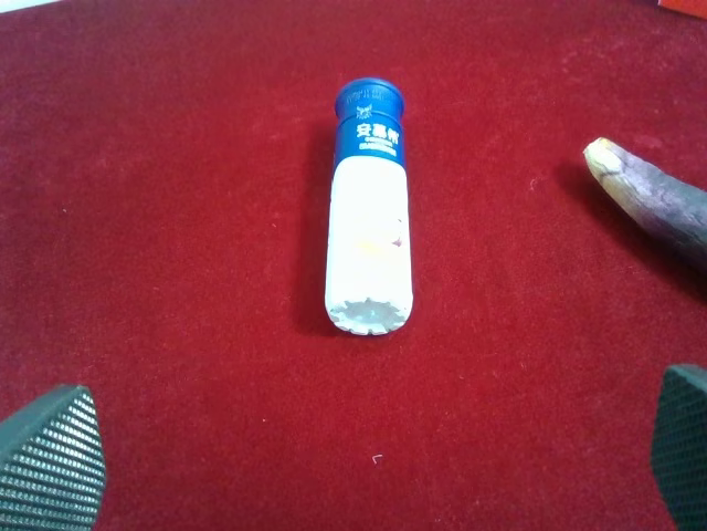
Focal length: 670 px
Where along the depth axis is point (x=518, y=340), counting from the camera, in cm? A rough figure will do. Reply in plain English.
The distance from the camera to point (x=518, y=340) is 40 cm.

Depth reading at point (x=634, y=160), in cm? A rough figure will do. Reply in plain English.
The camera depth at point (x=634, y=160) is 43 cm.

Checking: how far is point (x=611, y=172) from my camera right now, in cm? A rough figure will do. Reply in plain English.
Measured from the camera, point (x=611, y=172) is 43 cm away.

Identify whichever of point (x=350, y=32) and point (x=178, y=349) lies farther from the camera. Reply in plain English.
Between point (x=178, y=349) and point (x=350, y=32), the one that lies farther from the camera is point (x=350, y=32).

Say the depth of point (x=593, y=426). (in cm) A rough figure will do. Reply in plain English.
Seen from the camera, point (x=593, y=426) lies at a depth of 37 cm.

